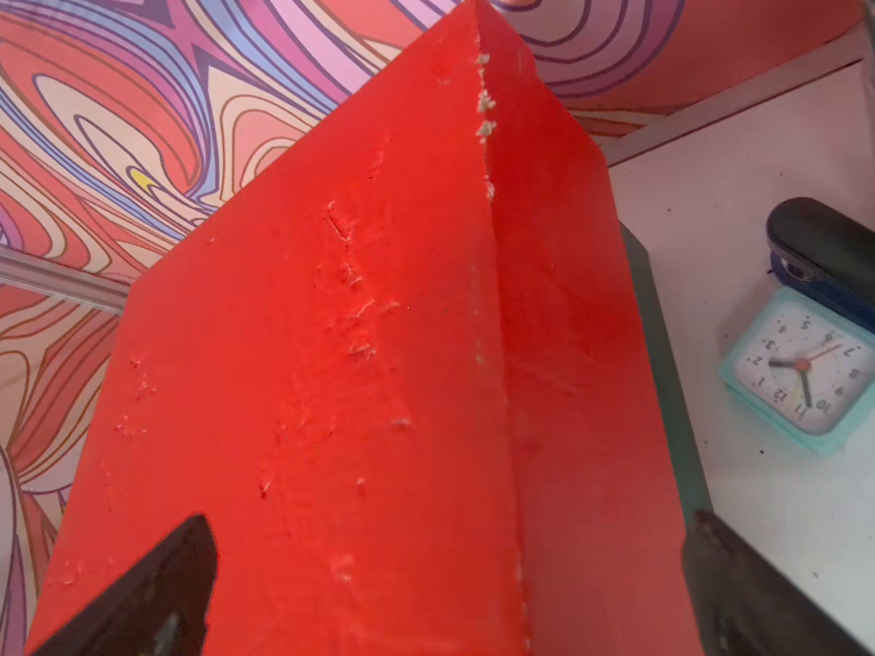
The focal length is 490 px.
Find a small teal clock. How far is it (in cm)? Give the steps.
Pixel: (811, 367)
Edges: (773, 423), (845, 319)
Apparent size = √((845 - 773)² + (423 - 319)²) = 126 px
True size ≈ 6.1 cm
Depth = focal length × true size / apparent size = 490 × 6.1 / 126 = 23.7 cm
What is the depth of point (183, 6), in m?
0.35
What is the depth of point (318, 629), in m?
0.14
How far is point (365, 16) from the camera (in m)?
0.34
